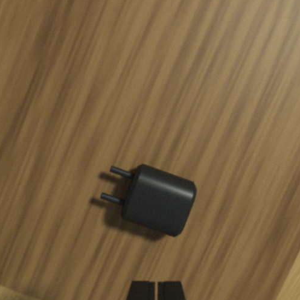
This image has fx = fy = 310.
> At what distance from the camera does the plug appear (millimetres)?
Estimated at 197 millimetres.
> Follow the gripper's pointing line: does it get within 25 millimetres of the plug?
yes
